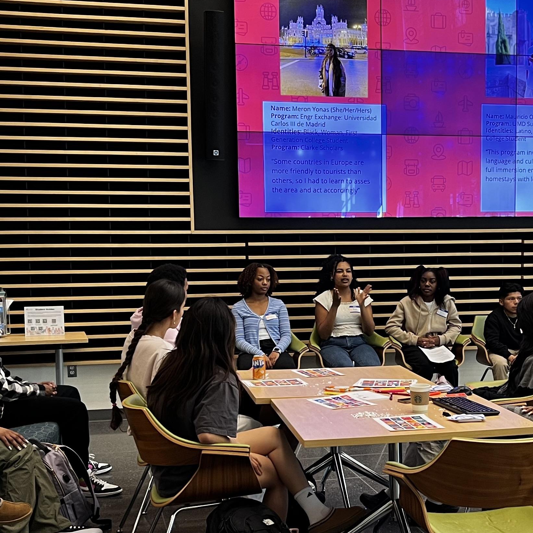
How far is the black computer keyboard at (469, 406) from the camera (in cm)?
398.8
